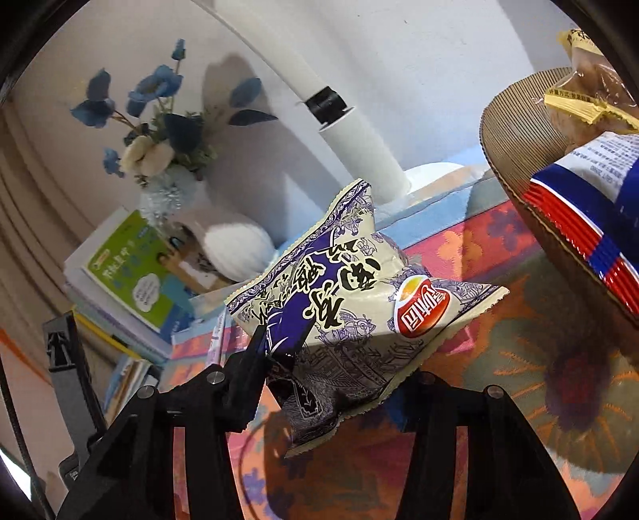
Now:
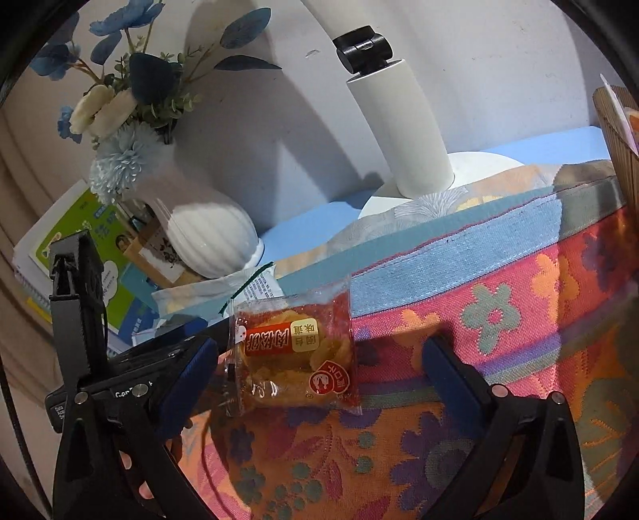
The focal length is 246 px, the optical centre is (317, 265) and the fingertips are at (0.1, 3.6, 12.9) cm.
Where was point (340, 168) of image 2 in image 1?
[331, 188]
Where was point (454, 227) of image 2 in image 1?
[389, 223]
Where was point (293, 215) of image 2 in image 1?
[301, 229]
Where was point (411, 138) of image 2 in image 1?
[366, 164]
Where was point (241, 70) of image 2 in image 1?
[248, 122]
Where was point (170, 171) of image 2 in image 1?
[203, 201]
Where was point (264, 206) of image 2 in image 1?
[277, 223]
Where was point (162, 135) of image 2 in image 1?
[195, 174]
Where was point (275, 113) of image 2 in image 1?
[278, 152]
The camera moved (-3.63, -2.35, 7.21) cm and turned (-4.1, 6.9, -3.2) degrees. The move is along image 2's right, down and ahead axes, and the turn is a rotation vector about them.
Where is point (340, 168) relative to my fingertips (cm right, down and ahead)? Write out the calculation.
Match in image 1: (331, 188)
Lens distortion: small
With the camera's turn undone = (331, 188) rotated by (4.1, -6.9, 3.2) degrees = (306, 168)
Shift in x = 306 − 340 = -34 px
Pixels from centre = 306 − 317 = -11 px
Depth = (focal length × move right − pixels from centre × move ahead) ÷ shift = (246 × (-3.63) − (-11) × 7.21) ÷ (-34) = (-892.98 − (-79.31)) ÷ (-34) = -813.67 ÷ (-34) = 23.9 cm
Right of the camera ≈ 2.4 cm
Down from the camera ≈ -10.0 cm
Offset = (right, down, depth) − fingertips = (2.4, -10.0, 23.9) − (0.1, 3.6, 12.9) = (2.3, -13.6, 11.0) cm
If I closed now, would that point be between the fingertips? no
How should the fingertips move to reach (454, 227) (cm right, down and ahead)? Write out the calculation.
Match in image 1: (389, 223)
Lens distortion: too large to triangulate
Depth by eye ≈ 11.7 cm
Right of the camera ≈ 7.4 cm
Down from the camera ≈ -2.1 cm
Offset = (right, down, depth) − fingertips = (7.4, -2.1, 11.7) − (0.1, 3.6, 12.9) = (7.3, -5.7, -1.2) cm
If I closed now, would that point be between the fingertips? no
